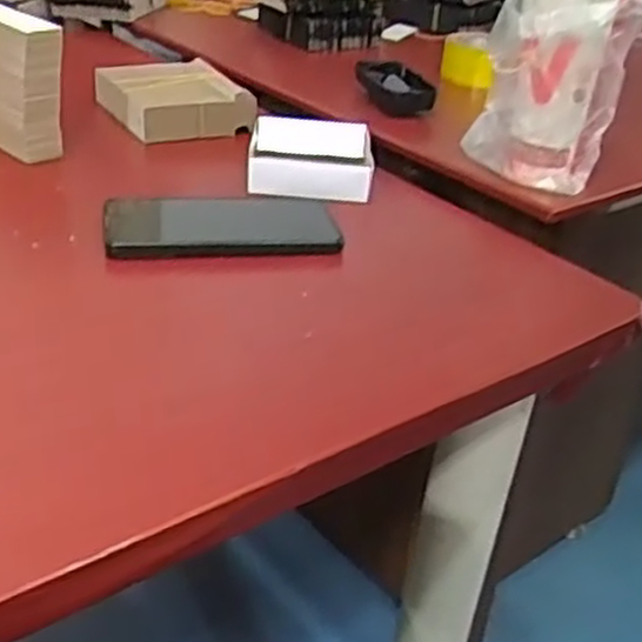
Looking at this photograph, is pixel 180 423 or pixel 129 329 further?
pixel 129 329

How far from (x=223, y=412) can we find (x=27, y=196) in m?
0.323

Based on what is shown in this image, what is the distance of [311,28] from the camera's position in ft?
3.289

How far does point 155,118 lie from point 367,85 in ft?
0.667

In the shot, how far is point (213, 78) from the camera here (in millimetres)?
830

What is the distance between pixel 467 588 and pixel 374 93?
0.443 metres

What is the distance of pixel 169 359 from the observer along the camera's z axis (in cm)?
49.2

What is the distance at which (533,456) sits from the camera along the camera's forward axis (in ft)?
4.436

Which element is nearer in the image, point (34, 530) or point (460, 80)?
point (34, 530)

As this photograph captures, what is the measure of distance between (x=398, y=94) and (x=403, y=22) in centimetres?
36.3

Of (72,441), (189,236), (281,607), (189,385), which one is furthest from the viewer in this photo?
(281,607)

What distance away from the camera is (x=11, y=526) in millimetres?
389

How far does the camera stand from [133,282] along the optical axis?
55.5 centimetres

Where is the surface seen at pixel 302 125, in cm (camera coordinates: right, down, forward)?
(-1.6, -16.8, 77.2)

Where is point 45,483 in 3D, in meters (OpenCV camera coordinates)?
(-0.125, 0.074, 0.412)

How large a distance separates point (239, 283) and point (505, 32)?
0.936 feet

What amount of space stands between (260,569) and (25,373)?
97.0 cm

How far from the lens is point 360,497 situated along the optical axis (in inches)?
51.99

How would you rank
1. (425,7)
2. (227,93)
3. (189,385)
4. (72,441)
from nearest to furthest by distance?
(72,441) → (189,385) → (227,93) → (425,7)

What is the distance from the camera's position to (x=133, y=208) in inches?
24.81

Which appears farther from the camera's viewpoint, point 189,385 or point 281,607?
point 281,607

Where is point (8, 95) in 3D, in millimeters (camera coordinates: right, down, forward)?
(-241, -174, 696)

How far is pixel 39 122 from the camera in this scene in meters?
0.721
